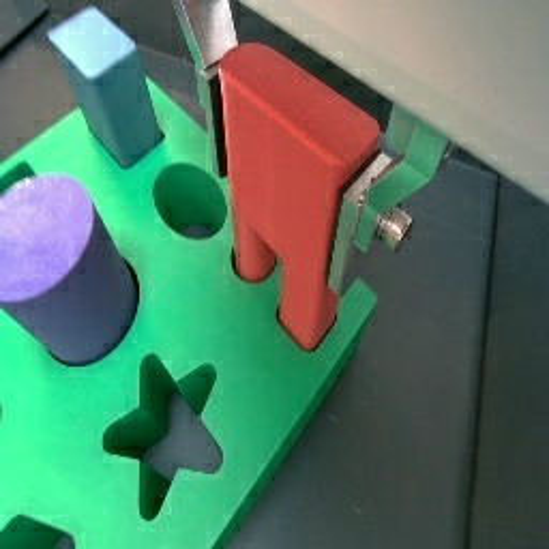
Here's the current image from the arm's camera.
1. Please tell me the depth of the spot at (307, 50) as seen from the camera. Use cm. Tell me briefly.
Relative to the camera, the spot at (307, 50) sits at a depth of 28.8 cm.
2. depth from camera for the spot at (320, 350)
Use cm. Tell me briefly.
The camera is separated from the spot at (320, 350) by 17.5 cm.
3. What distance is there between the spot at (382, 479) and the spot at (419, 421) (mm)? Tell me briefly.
The distance from the spot at (382, 479) to the spot at (419, 421) is 37 mm.
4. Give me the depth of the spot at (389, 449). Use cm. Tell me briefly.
Looking through the camera, the spot at (389, 449) is about 20.1 cm away.
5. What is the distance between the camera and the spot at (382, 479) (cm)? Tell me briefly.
Looking through the camera, the spot at (382, 479) is about 19.5 cm away.
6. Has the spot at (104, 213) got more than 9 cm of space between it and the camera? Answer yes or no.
Yes.
